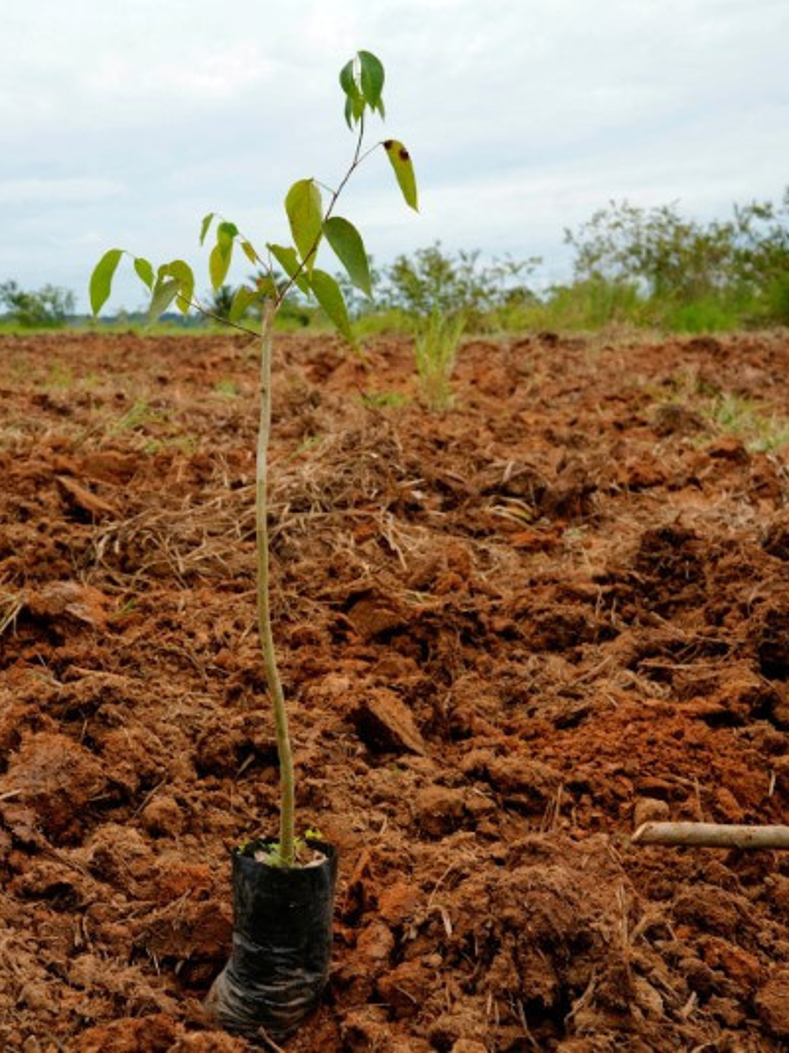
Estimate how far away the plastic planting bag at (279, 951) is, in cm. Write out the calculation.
Edges: (310, 839), (275, 1040)
Real span ≈ 25.3 cm
Apparent span = √((310 - 275)² + (1040 - 839)²) = 204 px
Focal length ≈ 1090 px
Depth = focal length × real span / apparent span = 1090 × 25.3 / 204 = 135.2 cm
